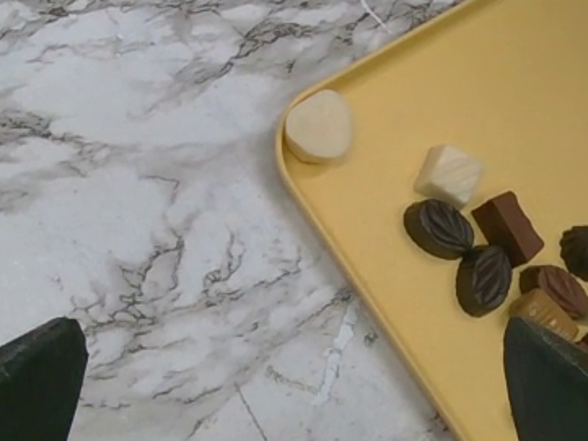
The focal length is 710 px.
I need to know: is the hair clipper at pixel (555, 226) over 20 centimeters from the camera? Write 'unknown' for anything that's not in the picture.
unknown
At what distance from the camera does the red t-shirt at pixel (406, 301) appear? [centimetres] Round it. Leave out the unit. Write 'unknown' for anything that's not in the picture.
unknown
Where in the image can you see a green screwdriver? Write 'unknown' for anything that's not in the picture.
unknown
the depth at the tray at pixel (401, 285)? [centimetres] Round it. Leave out the unit. Write 'unknown' for anything that's not in the picture.
34
Is the spot at (85, 199) less than 50 centimeters from the camera?
Yes.
